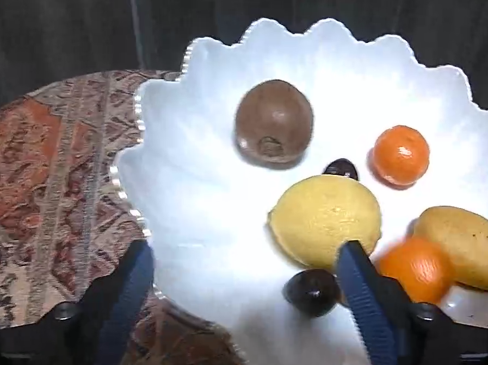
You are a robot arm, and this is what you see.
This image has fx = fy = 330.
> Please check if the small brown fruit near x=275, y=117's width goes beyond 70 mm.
No.
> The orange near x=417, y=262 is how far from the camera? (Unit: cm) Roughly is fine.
15 cm.
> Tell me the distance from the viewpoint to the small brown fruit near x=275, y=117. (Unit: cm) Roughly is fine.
21 cm.
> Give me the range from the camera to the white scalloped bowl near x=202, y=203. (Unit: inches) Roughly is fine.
8 in.
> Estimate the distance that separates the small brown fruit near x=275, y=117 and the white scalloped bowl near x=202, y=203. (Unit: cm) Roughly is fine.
7 cm.
